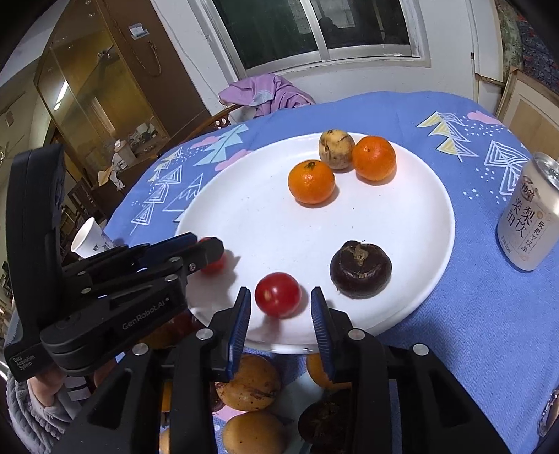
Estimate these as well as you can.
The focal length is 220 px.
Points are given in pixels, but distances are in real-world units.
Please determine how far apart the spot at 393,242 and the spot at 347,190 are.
8.0 cm
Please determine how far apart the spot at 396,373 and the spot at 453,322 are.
10.0 cm
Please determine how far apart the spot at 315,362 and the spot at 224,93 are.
114.3 cm
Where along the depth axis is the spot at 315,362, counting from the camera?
11.3 cm
